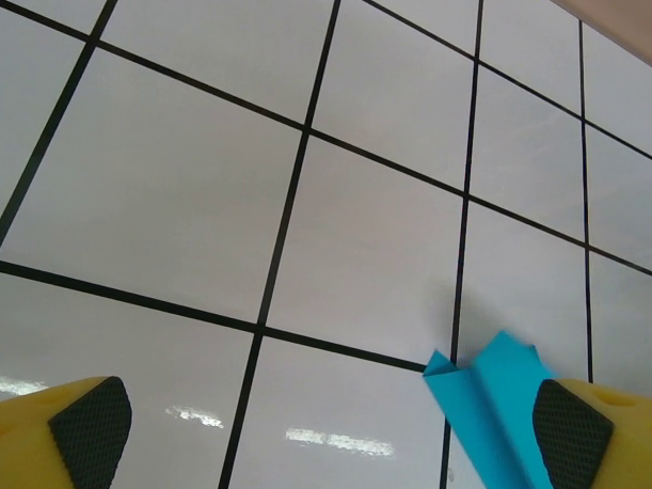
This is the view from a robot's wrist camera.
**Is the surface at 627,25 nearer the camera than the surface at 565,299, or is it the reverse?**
the surface at 565,299

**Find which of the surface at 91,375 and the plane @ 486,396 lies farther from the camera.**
the plane @ 486,396

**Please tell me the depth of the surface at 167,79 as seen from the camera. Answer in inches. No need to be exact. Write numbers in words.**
seven inches

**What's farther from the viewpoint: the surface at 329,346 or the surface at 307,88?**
the surface at 307,88

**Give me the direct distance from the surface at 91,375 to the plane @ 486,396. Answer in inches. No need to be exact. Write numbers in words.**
seven inches

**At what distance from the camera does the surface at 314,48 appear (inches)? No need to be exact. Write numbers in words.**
nine inches

